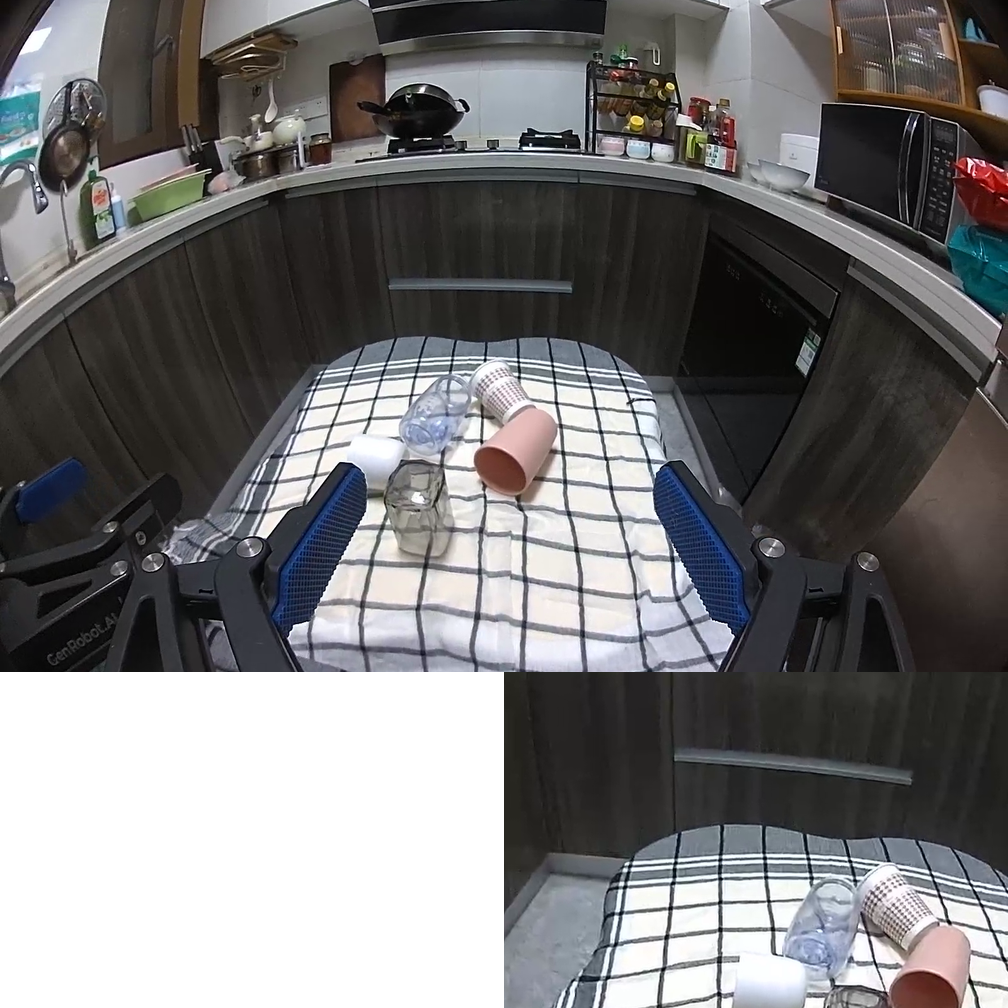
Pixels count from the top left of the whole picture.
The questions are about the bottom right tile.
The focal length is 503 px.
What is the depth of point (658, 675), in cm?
110.2
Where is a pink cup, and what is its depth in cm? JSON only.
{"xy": [931, 983], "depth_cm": 45.6}
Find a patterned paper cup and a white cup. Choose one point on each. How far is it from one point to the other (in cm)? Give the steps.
Patterned paper cup: pixel (894, 903), depth ≈ 54.5 cm
White cup: pixel (768, 990), depth ≈ 42.9 cm
Difference in the image plane ≈ 17.0 cm
Depth difference = 54.5 − 42.9 = 11.6 cm
Total distance = √(difference in the image plane² + depth difference²) = √(17.0² + 11.6²) = 20.6 cm
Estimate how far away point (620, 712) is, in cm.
116.7
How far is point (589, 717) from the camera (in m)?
1.184
